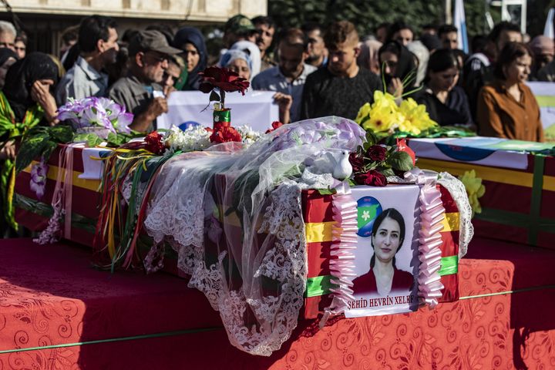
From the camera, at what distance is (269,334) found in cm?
622

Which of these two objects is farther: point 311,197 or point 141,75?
point 141,75

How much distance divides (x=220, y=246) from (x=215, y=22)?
713 inches

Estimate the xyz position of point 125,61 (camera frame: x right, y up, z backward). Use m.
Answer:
(-1.06, 0.86, -11.90)

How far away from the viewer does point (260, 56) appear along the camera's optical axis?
49.1 feet

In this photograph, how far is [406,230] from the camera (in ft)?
21.3

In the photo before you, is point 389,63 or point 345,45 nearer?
point 345,45

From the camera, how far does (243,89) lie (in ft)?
25.1

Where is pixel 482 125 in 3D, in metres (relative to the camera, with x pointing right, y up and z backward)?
(1.41, 0.41, -11.75)

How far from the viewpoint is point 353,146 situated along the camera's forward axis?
22.2ft

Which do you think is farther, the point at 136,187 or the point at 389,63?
the point at 389,63

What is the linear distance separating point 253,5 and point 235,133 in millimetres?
17023

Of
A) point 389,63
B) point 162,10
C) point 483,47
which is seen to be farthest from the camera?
point 162,10

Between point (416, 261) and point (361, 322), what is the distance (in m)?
0.70

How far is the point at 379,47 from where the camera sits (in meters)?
15.6

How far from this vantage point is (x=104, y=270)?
297 inches

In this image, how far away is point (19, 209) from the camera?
9624 mm

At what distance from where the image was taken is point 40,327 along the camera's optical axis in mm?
6191

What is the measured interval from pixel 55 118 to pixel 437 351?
10.0ft

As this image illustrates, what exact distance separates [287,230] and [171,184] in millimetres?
1081

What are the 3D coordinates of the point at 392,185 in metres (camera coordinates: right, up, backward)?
(0.44, 0.00, -6.50)

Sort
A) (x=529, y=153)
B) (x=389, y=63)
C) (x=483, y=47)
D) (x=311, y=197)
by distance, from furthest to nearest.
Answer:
(x=483, y=47), (x=389, y=63), (x=529, y=153), (x=311, y=197)

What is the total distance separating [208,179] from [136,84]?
347 centimetres
